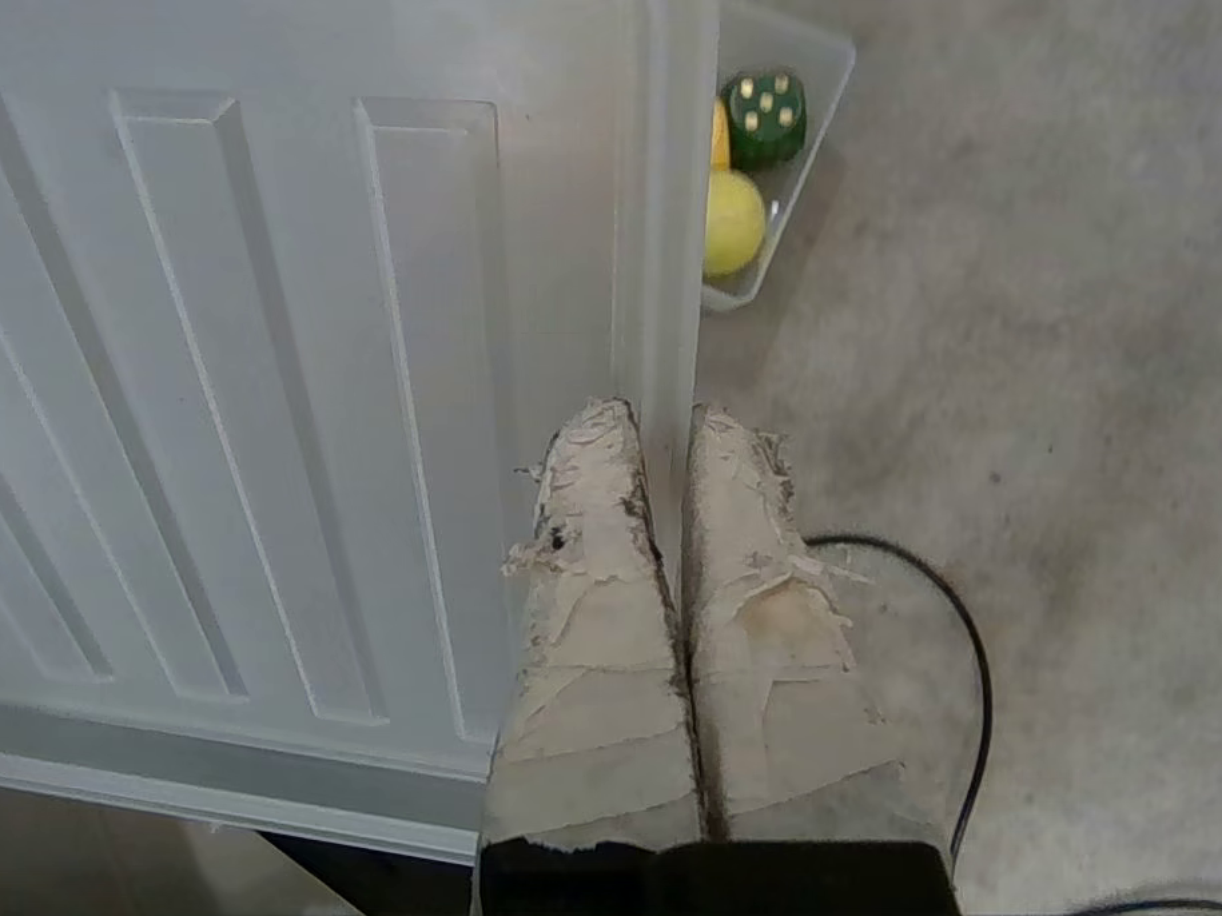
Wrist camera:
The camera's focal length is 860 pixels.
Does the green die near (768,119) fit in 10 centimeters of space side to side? Yep
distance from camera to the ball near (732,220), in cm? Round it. 53 centimeters
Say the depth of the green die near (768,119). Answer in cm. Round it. 54 centimeters
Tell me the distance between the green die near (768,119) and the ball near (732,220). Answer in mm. 70 millimeters
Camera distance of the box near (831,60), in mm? 517 millimeters
